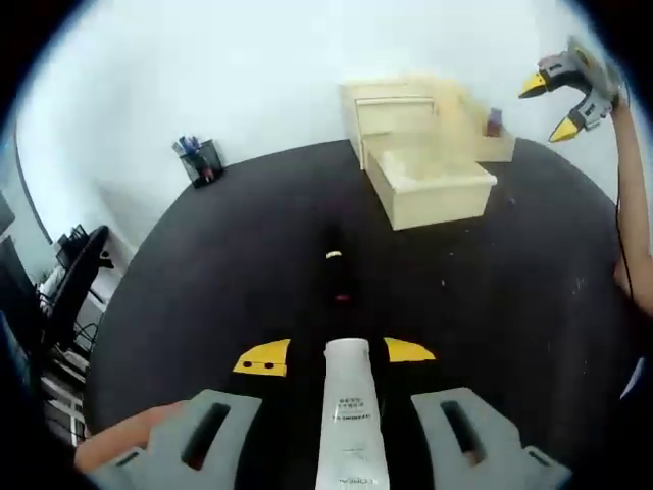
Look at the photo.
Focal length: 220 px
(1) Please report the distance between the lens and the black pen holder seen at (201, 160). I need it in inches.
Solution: 16.6
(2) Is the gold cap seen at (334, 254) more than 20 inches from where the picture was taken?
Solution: no
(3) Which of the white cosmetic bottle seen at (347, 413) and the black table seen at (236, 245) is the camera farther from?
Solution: black table
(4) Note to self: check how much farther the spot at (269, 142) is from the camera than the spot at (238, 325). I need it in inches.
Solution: 12.8
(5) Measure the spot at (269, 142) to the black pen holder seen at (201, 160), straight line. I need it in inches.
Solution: 7.1
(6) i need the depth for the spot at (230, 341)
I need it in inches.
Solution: 6.2
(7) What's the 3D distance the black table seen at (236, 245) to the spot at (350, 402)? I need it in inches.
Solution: 8.7
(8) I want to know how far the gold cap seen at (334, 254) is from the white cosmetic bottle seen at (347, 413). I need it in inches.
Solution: 5.4
